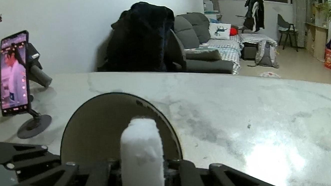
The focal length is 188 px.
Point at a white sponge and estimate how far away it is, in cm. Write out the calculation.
Location: (143, 151)
Edge pixels: (120, 161), (163, 159)
Span in pixels = √((163 − 120)² + (161 − 159)²) = 43 px
True span ≈ 2.0 cm
Distance = focal length × true span ÷ span in pixels = 188 × 2.0 ÷ 43 = 8.7 cm
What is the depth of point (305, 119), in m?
0.236
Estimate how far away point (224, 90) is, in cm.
37.6
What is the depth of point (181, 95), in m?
0.389
